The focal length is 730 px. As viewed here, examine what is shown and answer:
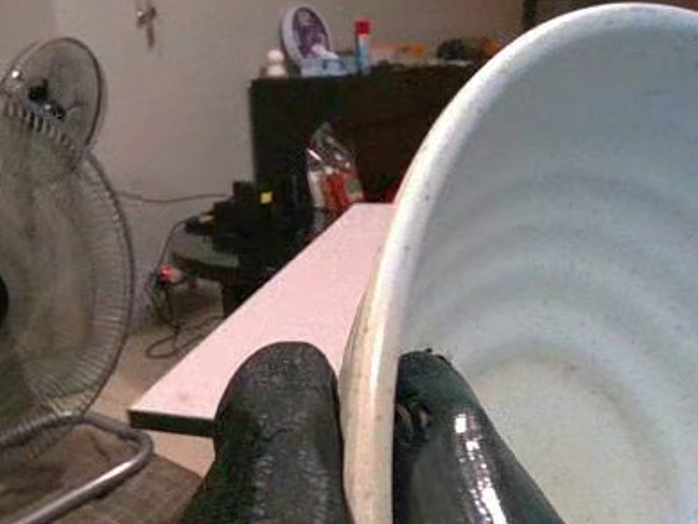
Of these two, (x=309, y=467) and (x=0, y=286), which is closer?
(x=309, y=467)

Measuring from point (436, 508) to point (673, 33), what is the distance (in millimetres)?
85

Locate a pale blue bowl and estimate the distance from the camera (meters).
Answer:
(645, 392), 0.146 meters

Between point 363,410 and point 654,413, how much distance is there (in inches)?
3.80

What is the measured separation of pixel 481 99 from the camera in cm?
8.9

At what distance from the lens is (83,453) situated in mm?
921

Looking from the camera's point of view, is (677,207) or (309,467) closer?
(309,467)

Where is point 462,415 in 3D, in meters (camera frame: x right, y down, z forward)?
(0.011, 0.015, 0.072)

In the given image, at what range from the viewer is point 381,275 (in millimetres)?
79

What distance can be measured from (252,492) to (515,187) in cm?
7.9

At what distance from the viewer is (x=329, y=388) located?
0.258ft

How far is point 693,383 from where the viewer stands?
0.15 meters

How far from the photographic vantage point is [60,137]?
2.689 feet

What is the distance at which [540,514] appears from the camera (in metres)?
0.06

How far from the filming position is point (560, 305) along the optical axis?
5.49 inches

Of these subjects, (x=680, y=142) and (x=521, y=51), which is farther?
(x=680, y=142)

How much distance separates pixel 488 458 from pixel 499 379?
68 millimetres

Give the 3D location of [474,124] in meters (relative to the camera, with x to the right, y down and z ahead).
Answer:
(0.014, -0.016, 0.087)
